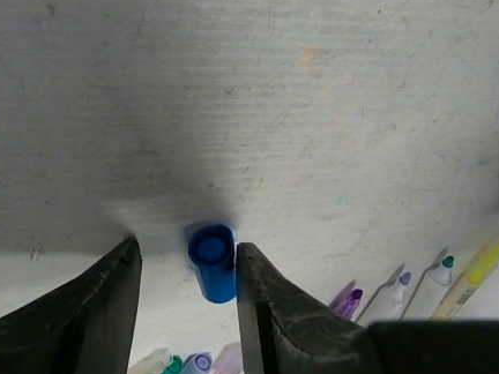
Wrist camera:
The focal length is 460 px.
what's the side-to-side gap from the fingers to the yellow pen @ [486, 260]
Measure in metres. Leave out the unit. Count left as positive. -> -0.153
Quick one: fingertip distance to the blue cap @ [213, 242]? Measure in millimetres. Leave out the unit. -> 9
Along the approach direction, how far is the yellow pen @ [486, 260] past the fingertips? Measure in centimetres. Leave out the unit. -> 4.3
